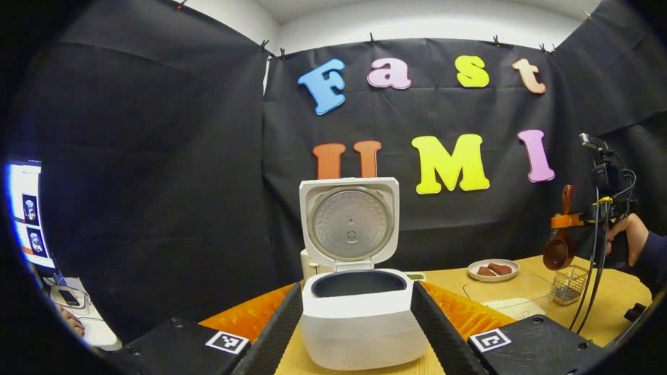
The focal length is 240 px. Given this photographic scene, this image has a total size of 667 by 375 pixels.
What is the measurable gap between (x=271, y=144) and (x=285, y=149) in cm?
8.2

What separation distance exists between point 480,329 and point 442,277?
76.0 centimetres

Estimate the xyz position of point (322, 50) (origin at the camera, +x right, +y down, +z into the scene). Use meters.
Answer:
(-0.089, -0.881, 1.103)

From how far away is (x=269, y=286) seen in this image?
37.87 inches

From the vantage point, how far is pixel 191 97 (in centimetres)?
72.7

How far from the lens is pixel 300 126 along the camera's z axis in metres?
1.08

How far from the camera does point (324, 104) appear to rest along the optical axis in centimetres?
107.6

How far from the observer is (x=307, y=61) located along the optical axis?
111.3 cm

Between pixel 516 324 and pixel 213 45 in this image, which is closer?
pixel 516 324

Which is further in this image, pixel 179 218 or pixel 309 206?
pixel 179 218

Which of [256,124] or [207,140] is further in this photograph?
[256,124]

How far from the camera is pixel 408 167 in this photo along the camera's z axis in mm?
943

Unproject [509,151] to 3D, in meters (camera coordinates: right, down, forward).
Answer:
(0.776, -0.185, 0.793)

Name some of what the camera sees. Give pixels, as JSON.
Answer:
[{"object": "wooden spoon", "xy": [560, 240]}, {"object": "rice cooker", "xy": [358, 316]}, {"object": "chopstick holder", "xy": [569, 285]}]

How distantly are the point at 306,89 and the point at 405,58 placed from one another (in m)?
0.56

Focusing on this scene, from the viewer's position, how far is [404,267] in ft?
2.92

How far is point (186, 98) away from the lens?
703 millimetres

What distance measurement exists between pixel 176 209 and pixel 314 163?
63.7 cm
